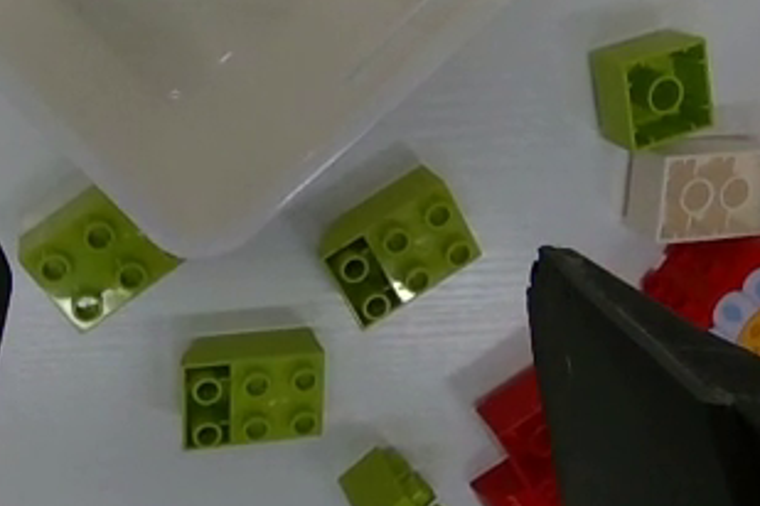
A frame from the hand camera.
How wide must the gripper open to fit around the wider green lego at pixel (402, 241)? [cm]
About 4.5 cm.
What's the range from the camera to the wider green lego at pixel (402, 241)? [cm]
About 30.9 cm.
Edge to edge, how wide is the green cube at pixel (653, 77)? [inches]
It measures about 1.5 in.
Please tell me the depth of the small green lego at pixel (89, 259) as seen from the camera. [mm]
It's 285 mm away.
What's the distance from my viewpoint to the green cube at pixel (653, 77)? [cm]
Roughly 31.6 cm.
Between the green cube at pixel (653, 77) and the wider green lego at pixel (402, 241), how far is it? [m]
I get 0.099 m.
